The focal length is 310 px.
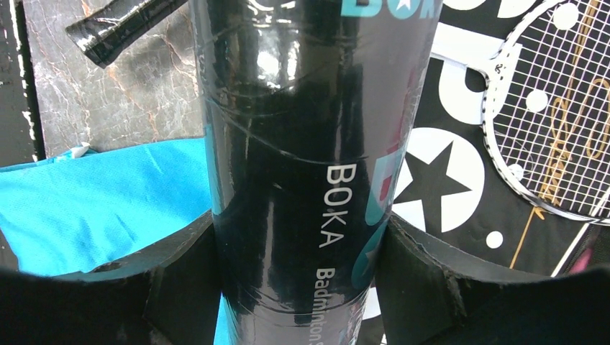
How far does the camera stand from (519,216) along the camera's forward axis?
0.924ft

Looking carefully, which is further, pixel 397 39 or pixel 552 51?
pixel 552 51

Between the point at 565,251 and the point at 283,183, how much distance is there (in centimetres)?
33.3

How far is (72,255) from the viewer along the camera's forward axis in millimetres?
246

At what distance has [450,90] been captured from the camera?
0.865 feet

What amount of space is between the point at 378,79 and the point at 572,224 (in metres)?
0.325

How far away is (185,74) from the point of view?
0.863 feet

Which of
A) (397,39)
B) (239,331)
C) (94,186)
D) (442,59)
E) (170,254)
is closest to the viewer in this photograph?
(397,39)

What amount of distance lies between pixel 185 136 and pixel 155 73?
58mm

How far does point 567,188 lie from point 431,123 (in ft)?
0.451

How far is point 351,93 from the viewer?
65 millimetres

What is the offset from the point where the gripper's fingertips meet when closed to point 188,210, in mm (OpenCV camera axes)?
(-93, 14, 105)

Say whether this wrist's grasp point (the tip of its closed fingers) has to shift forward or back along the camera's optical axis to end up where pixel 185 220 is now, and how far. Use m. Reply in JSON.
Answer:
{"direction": "forward", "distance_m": 0.104}

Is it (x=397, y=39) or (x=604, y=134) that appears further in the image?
(x=604, y=134)

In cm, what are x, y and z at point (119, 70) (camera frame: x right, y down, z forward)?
(-15.5, -8.7, 26.0)

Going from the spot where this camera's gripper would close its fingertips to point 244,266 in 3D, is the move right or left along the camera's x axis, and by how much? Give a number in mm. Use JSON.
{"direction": "left", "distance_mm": 17}

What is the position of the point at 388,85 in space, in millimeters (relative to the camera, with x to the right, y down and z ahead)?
(18, -19, 68)

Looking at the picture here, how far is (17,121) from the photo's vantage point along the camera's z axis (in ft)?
0.846

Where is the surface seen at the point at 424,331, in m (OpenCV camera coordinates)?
(0.031, 0.041, 0.079)

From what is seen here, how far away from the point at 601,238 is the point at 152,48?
1.429ft

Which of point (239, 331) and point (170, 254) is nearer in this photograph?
point (170, 254)

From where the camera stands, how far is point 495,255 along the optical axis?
28.5 centimetres

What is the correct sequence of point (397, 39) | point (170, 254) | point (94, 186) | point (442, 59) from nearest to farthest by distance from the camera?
1. point (397, 39)
2. point (170, 254)
3. point (94, 186)
4. point (442, 59)

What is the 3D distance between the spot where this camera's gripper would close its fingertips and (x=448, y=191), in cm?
18.0

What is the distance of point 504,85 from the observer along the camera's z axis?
26.4 cm

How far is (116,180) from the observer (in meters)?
0.242

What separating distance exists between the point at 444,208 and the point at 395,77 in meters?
0.238
